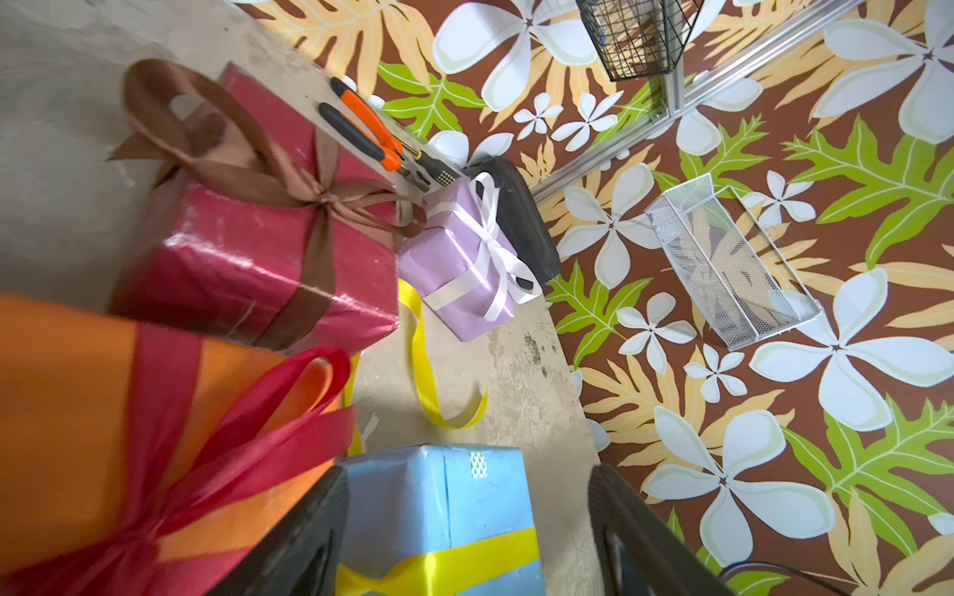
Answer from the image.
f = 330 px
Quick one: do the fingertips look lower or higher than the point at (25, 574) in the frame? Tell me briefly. In the frame, the fingertips appear higher than the point at (25, 574).
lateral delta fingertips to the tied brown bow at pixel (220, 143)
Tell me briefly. About 126 millimeters left.
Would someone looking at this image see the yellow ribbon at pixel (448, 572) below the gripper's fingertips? Yes.
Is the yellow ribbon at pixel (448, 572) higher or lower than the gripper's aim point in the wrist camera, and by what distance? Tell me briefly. Around 123 millimeters down, I think.
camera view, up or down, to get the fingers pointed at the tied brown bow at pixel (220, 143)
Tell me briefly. The answer is up.
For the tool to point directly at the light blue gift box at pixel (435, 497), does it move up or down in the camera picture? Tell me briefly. Down from the camera's view.
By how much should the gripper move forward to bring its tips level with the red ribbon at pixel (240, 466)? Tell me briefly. Approx. 14 millimeters.
